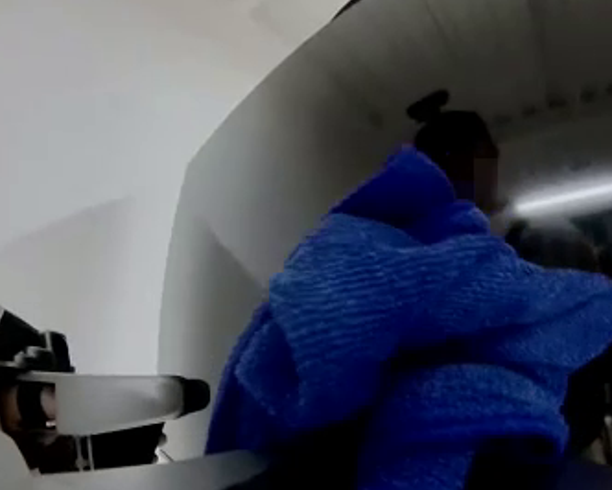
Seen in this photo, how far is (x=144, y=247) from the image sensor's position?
0.763m

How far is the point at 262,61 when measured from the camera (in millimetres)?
1307

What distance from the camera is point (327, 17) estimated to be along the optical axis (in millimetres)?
1388

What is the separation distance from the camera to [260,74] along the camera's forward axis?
1276mm

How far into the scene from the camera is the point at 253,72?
1246 mm

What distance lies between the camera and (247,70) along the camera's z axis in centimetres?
122.4

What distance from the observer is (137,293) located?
71.2 centimetres

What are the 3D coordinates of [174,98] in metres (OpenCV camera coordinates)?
(-0.476, -0.503, 0.938)

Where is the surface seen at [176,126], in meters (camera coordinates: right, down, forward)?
(-0.447, -0.393, 0.923)

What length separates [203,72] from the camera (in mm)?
1048
